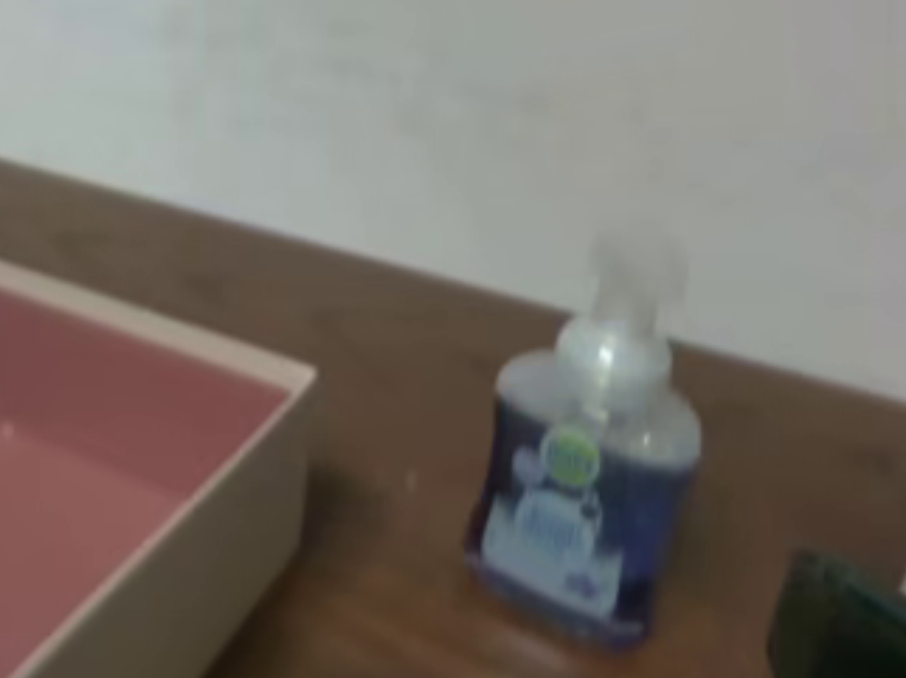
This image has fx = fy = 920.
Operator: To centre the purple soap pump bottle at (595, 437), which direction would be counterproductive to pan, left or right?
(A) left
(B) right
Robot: (A) left
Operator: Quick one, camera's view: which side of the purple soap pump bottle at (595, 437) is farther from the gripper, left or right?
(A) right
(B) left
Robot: (A) right
